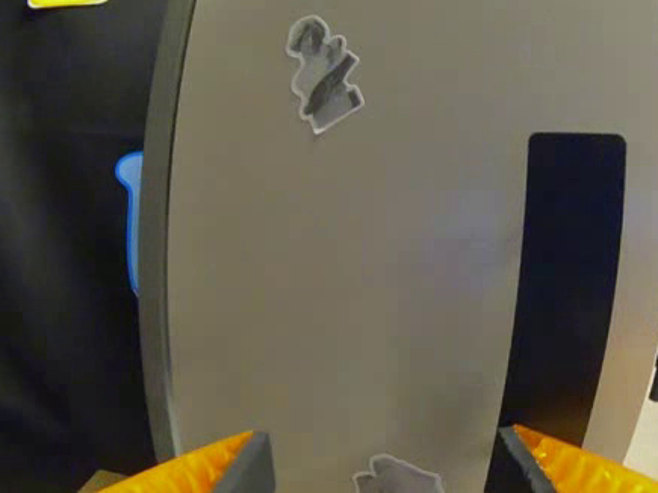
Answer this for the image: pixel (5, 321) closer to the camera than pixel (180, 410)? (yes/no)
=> no
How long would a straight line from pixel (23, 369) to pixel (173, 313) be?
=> 70.9 cm
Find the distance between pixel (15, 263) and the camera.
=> 72.7 cm
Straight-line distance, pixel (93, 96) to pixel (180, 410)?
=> 66.2 cm
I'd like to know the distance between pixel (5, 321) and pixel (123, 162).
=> 40.3 cm
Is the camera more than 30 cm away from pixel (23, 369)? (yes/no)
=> yes
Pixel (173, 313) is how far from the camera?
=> 28.1 cm
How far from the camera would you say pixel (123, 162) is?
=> 74.2 cm
